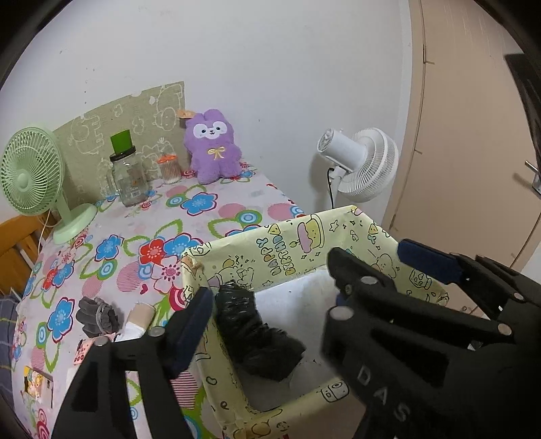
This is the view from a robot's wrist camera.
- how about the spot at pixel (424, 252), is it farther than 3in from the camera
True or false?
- True.
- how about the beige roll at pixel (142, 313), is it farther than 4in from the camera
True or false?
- True.
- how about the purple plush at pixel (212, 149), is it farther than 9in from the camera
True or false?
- True.
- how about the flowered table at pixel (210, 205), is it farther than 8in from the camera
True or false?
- True.
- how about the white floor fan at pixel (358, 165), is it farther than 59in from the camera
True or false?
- False.
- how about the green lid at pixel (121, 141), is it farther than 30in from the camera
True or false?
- False.
